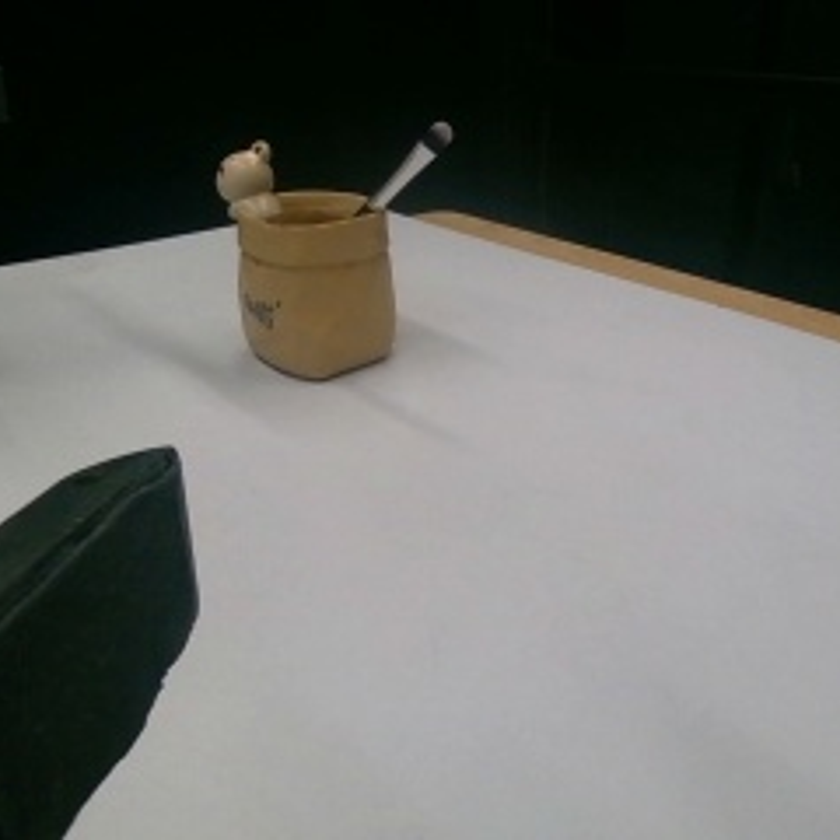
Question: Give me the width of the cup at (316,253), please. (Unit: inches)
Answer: Roughly 2.9in.

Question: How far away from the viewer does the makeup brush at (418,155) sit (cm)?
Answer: Depth: 35.0cm.

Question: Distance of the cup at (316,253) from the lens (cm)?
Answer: It's 35.2cm away.

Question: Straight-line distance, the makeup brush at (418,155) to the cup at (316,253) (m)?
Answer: Close to 0.065m.

